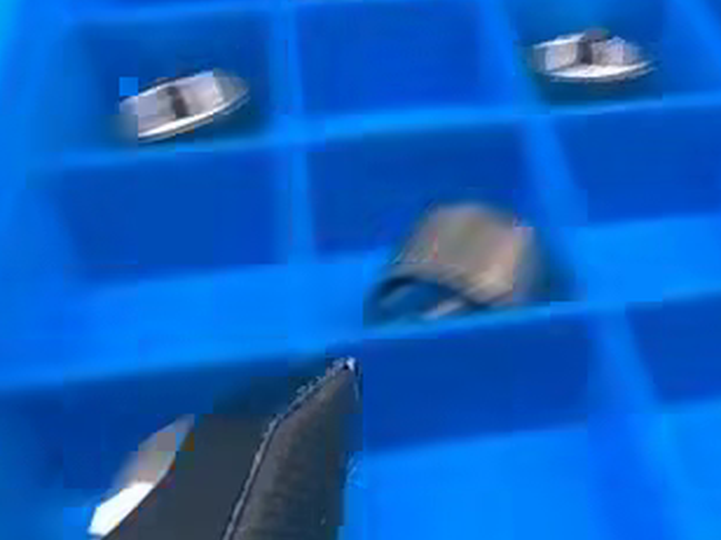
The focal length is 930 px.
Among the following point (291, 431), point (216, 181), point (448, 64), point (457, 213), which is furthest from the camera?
point (448, 64)

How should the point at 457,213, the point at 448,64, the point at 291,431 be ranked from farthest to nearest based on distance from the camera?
the point at 448,64
the point at 457,213
the point at 291,431

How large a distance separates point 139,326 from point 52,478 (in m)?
0.044

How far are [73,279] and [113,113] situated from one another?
0.055 metres

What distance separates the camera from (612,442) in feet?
0.515

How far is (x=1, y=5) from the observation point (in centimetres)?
20.6

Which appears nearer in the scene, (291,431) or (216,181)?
(291,431)

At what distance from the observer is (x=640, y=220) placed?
0.213 meters

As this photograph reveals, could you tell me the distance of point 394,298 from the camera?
0.169 meters

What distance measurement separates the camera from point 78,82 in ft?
0.761

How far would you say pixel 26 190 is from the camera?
0.626 feet

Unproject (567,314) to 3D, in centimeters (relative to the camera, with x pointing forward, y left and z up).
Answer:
(15.5, -3.6, -0.8)

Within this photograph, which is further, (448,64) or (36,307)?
(448,64)

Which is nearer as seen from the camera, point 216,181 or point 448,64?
point 216,181

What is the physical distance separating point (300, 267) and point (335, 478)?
0.086 metres

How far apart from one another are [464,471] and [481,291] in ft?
0.115

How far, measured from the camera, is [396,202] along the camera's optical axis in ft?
0.666

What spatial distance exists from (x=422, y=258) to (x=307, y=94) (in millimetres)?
94

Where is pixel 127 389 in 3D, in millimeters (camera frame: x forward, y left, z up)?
(155, 37, -19)

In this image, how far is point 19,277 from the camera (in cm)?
17.9

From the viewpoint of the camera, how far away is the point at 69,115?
223 mm

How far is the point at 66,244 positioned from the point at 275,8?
0.263ft

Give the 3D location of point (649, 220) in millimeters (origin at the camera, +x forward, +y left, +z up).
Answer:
(213, -69, 12)
